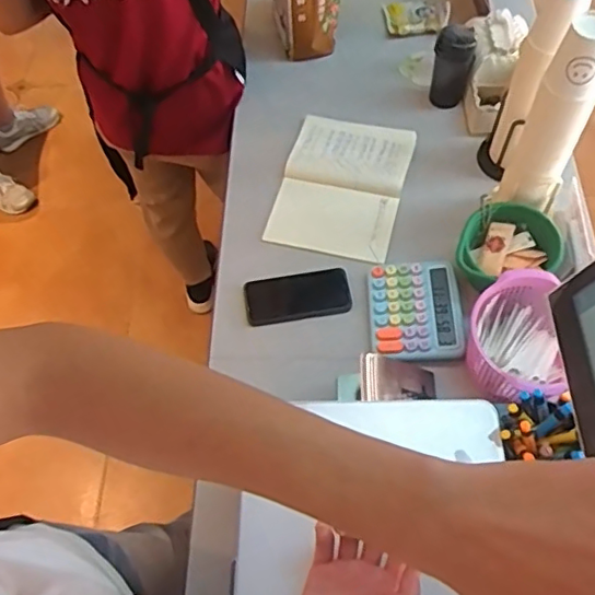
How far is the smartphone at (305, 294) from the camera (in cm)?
97.1
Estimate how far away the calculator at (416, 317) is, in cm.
93.5
